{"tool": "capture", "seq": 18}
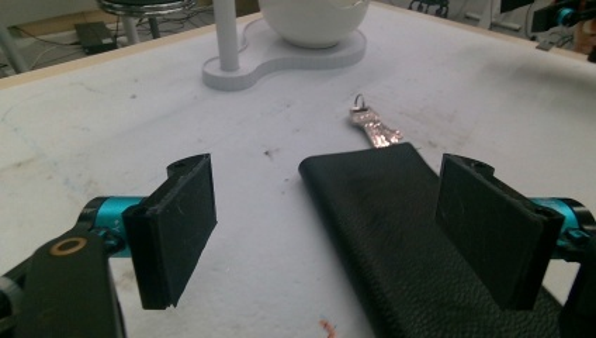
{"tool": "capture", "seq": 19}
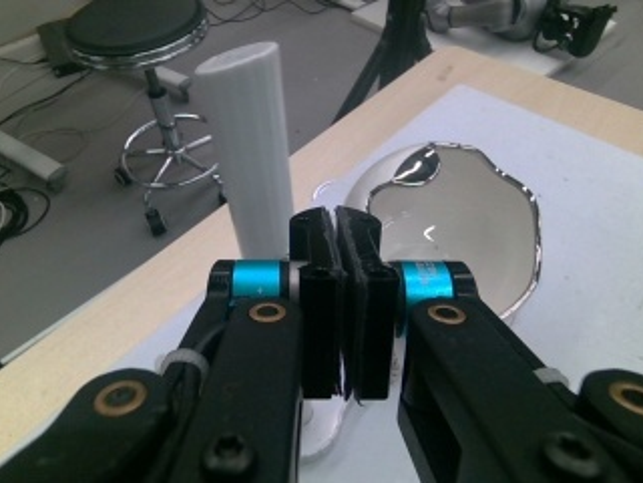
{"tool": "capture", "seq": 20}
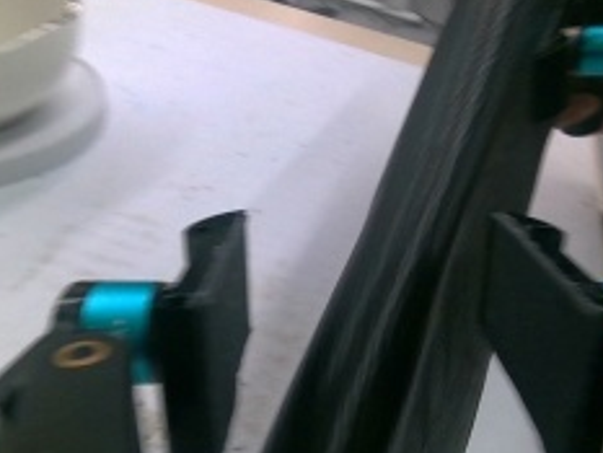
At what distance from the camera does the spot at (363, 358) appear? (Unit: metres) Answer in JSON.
{"result_m": 0.117}

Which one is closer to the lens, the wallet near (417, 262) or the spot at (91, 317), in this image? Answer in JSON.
{"result": "spot at (91, 317)"}

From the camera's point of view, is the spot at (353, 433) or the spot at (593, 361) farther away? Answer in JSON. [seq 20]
{"result": "spot at (353, 433)"}

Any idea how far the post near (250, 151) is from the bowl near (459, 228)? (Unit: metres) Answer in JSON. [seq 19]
{"result_m": 0.257}

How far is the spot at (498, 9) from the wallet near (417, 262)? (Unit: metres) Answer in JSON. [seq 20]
{"result_m": 0.099}

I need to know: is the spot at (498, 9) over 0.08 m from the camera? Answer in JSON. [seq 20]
{"result": true}

